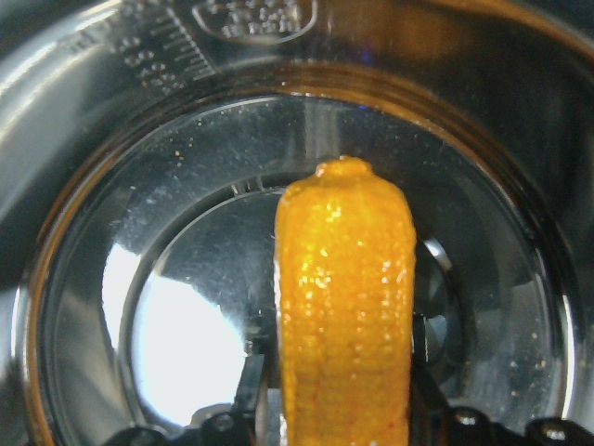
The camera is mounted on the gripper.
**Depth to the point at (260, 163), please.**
16.3 cm

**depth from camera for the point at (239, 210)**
16.9 cm

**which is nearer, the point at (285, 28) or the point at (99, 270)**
the point at (285, 28)

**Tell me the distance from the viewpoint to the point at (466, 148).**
14.4 cm

